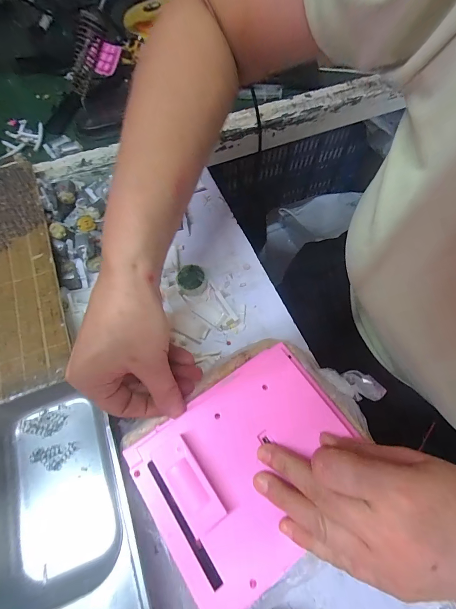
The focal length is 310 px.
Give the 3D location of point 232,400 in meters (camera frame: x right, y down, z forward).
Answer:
(0.003, 0.076, 0.244)

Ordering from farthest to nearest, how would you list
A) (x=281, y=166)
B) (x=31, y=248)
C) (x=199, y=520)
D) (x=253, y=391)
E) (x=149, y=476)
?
(x=281, y=166) > (x=31, y=248) > (x=253, y=391) > (x=149, y=476) > (x=199, y=520)

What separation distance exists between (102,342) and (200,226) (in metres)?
0.237

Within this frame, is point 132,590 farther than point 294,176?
No

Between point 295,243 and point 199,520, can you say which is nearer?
point 199,520

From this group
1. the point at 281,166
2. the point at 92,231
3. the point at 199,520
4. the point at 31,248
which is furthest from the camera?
the point at 281,166

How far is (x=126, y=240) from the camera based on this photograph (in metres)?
0.206

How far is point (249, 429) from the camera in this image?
0.776 ft

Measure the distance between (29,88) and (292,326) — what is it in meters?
0.567

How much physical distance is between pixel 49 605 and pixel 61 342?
18.6 centimetres

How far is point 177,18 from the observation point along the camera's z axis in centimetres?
22.3

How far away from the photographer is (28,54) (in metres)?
0.545

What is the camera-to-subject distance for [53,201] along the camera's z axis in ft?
1.173

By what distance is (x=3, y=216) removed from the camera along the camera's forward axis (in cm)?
34.2

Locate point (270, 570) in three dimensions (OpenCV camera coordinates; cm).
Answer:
(2.8, 17.3, 19.7)

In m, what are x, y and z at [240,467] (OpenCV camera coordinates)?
(0.010, 0.120, 0.225)

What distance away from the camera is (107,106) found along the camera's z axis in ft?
1.621

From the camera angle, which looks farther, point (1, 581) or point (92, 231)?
point (92, 231)

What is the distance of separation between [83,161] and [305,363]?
1.271ft

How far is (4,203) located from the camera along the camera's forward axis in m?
0.351

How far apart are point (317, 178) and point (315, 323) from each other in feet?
2.928

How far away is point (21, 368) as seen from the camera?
0.872 ft

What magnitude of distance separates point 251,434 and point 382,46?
10.45 inches
